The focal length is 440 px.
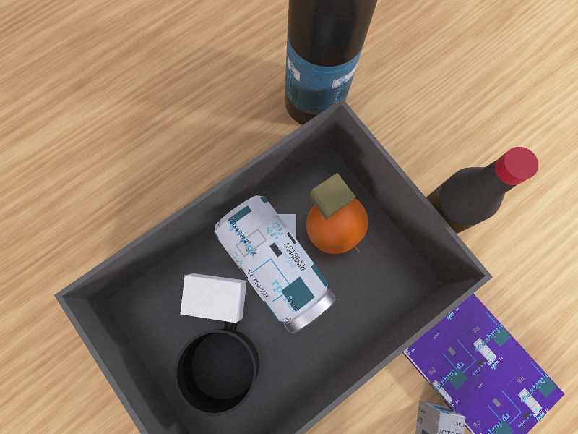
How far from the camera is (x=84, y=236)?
23.14 inches

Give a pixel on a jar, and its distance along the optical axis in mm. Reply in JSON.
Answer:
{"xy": [274, 263], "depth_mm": 458}

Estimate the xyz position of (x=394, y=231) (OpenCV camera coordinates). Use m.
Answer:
(0.144, 0.020, 0.600)

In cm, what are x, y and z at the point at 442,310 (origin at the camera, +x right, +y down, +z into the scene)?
(16.2, 9.9, 46.3)

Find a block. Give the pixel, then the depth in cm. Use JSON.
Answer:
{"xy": [213, 297], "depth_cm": 46.9}

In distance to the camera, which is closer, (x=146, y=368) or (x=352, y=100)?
(x=146, y=368)

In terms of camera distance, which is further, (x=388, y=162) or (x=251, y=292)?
(x=251, y=292)

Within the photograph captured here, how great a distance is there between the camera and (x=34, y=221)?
59.0 cm

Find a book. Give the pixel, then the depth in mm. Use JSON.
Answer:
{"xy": [483, 372], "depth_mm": 544}

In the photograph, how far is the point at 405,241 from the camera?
59.7 centimetres

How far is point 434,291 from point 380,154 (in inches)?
8.12

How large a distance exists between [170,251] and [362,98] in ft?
1.147

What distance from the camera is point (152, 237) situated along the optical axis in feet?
1.575

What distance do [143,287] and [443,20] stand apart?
0.597 meters

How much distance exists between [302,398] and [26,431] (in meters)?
0.335

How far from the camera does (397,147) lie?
0.633m

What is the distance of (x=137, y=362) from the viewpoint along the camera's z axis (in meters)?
0.529

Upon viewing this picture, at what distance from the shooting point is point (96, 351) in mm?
440

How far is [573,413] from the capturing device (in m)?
0.555

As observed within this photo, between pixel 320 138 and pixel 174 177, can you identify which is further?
pixel 174 177
